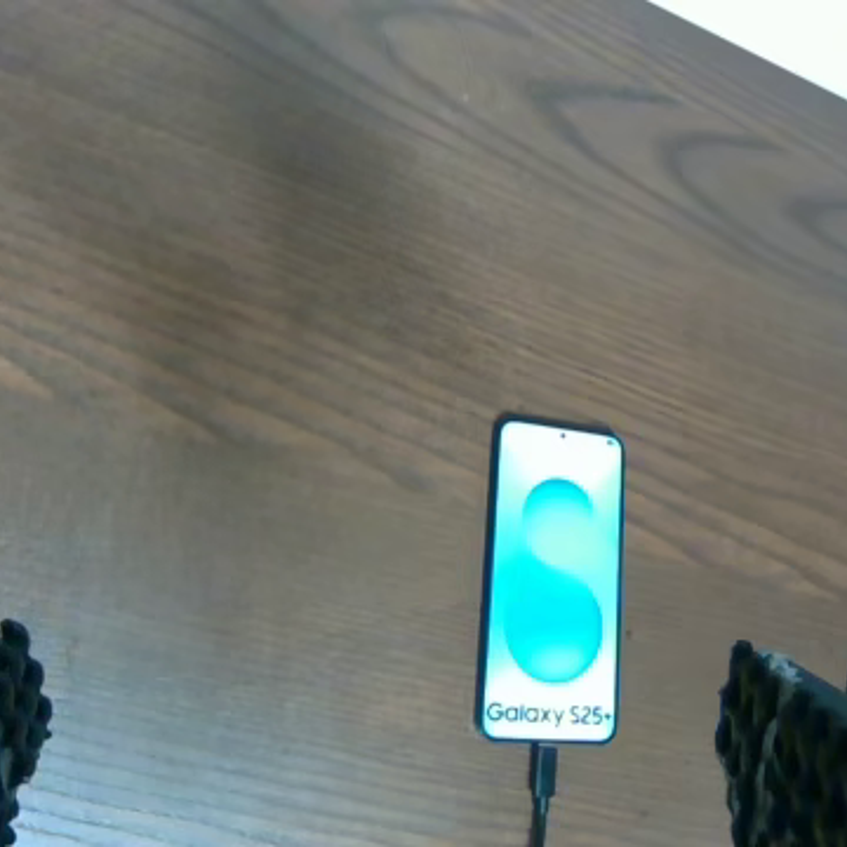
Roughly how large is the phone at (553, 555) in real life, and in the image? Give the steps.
Actual size ≈ 15.7 cm
Endpoints: (545, 739), (559, 425)
Apparent size = sqrt((559 - 545)^2 + (739 - 425)^2) = 314 px
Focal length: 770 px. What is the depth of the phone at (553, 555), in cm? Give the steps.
Depth = focal length * actual size / apparent size = 770 * 15.7 / 314 = 38.5 cm
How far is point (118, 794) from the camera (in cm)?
31.2
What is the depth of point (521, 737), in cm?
36.9
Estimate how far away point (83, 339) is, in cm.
34.0
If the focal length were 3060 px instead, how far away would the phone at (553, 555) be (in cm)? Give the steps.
Depth = focal length * actual size / apparent size = 3060 * 15.7 / 314 = 153.0 cm
